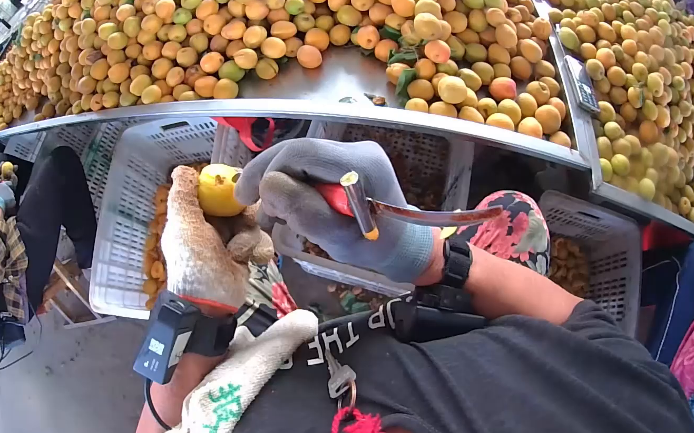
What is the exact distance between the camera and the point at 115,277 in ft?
2.302

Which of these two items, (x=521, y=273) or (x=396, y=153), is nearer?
(x=521, y=273)

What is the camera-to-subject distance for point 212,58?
1.779 feet

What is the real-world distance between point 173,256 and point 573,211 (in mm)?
844

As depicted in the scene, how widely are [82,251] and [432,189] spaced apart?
1.091m

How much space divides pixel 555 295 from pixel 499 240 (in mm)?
151

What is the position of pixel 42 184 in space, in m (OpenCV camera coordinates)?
(-0.813, -0.114, 0.583)

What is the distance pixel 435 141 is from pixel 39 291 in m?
1.243

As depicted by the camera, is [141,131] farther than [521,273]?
Yes

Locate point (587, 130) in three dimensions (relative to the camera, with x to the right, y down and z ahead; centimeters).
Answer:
(45.5, -17.0, 47.0)

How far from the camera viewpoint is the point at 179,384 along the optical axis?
220 millimetres

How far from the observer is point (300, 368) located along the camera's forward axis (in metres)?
0.238

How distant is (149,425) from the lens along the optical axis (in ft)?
0.714

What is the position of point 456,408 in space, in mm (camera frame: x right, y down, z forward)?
(66, 108, 156)

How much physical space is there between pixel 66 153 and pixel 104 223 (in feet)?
0.867

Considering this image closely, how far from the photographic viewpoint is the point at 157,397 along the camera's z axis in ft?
0.705

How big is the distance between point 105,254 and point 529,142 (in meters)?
0.985

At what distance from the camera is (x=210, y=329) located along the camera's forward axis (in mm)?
234

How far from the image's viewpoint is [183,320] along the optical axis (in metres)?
0.195

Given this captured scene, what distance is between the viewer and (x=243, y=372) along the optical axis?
20.2 centimetres
